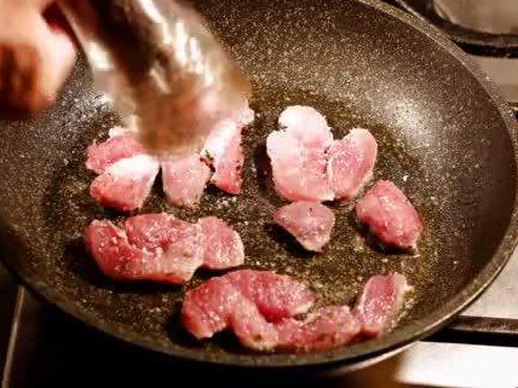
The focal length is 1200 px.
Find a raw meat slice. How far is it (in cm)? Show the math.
Location: (281, 325)
Edges: (182, 311), (399, 311)
Apparent span = 399 - 182 = 217 px
Real span ≈ 10.5 cm
Distance = focal length * real span / apparent span = 1200 * 10.5 / 217 = 58.1 cm
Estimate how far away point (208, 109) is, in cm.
56.7
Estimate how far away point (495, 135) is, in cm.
64.3
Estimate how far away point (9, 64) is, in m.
0.477
